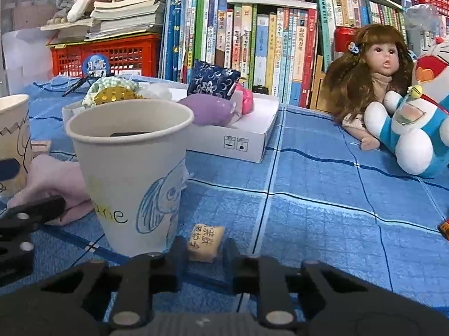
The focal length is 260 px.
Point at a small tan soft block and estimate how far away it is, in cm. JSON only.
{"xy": [205, 242], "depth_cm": 16.0}
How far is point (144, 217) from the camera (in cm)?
14.9
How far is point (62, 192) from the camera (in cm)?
17.6
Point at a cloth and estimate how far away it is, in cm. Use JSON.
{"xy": [48, 180], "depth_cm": 17.3}
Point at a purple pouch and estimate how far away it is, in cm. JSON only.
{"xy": [207, 110], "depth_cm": 28.0}
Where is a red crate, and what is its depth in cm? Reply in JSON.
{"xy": [108, 51], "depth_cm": 59.2}
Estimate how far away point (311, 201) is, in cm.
22.5
